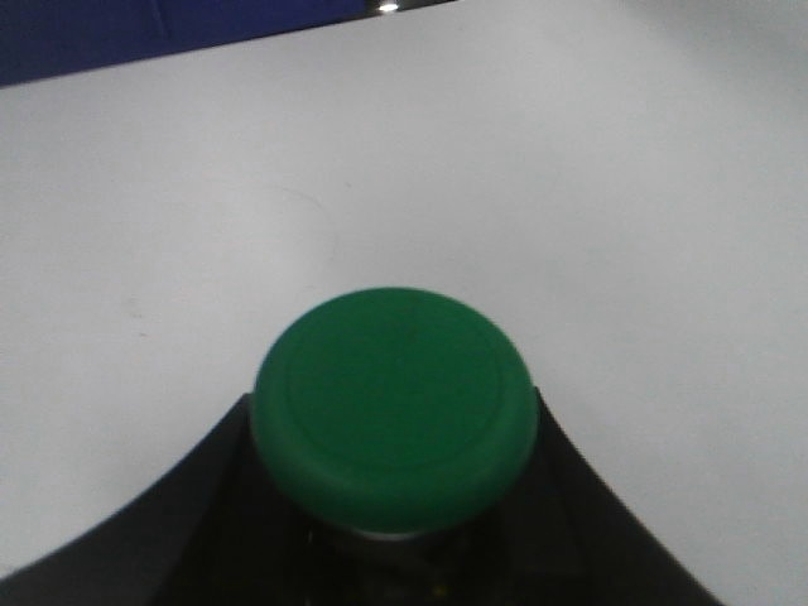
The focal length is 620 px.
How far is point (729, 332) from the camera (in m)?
0.212
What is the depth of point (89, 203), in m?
0.236
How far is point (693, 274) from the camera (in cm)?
22.5
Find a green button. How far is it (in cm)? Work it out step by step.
Position in the image: (394, 400)
Edge pixels: (251, 410), (535, 410)
Span in pixels = 535 - 251 = 284 px
Physical span ≈ 3.6 cm
Distance from the camera = focal length · physical span / span in pixels = 620 · 3.6 / 284 = 7.9 cm
